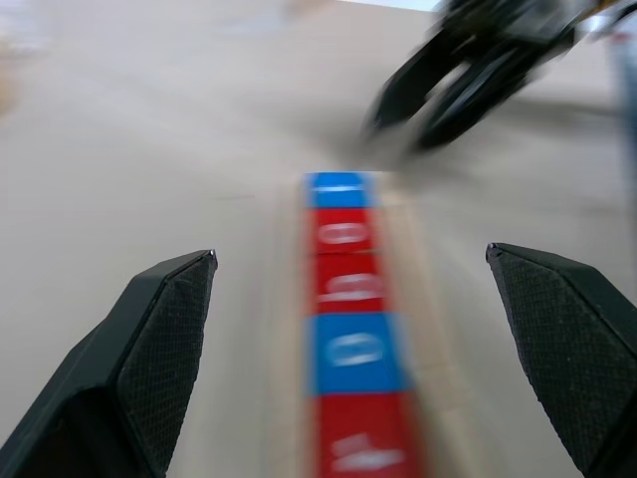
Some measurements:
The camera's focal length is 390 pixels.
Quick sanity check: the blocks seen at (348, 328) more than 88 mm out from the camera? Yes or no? Yes.
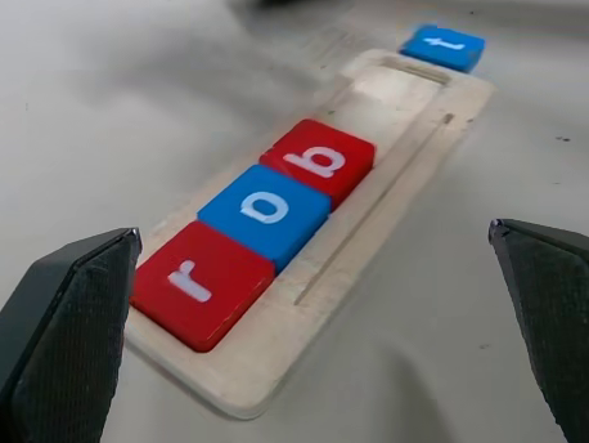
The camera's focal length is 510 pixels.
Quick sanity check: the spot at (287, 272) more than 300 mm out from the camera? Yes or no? No.
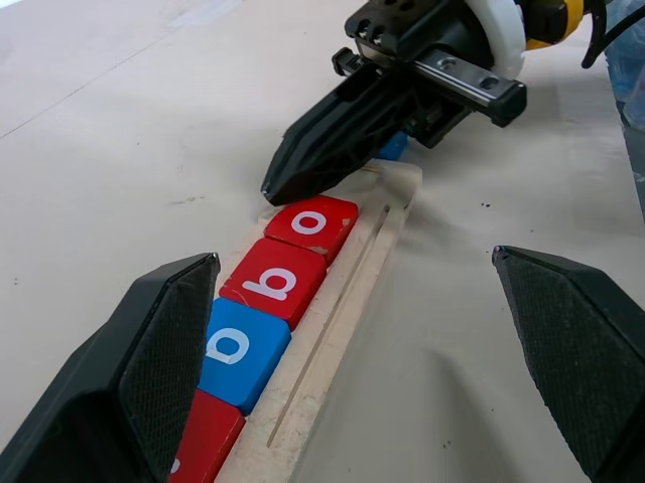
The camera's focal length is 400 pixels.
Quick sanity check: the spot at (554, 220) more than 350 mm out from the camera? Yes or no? No.
